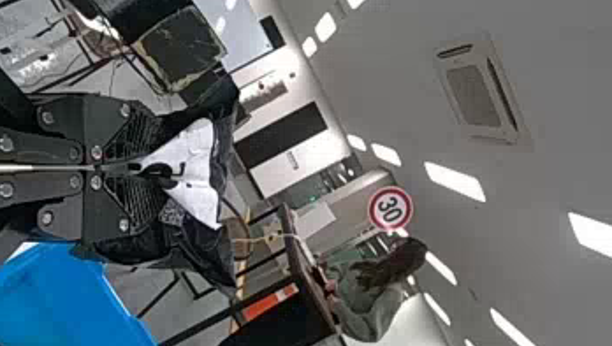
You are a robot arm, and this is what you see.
> what is distance between the spot at pixel (71, 53) and the spot at pixel (440, 116)
A. 3.20 m
B. 5.91 m
A
> Any idea how far the spot at pixel (572, 115) is from the spot at pixel (285, 36)?
A. 5.32 m
B. 10.03 m
A
> Can you tell if the spot at pixel (568, 130) is closer to the camera than the spot at pixel (285, 36)?
A. Yes
B. No
A
> At what distance from the camera does the spot at pixel (71, 53) appear?
A. 2.04 m
B. 0.68 m
C. 3.54 m
D. 1.18 m
A
> Could you work out the distance between the spot at pixel (546, 302) and the spot at pixel (568, 130)?
A. 0.75 m
B. 1.24 m
C. 2.06 m
C
> How much more distant than the spot at pixel (572, 115) is the spot at pixel (546, 302)?
A. 1.36 m
B. 0.84 m
A
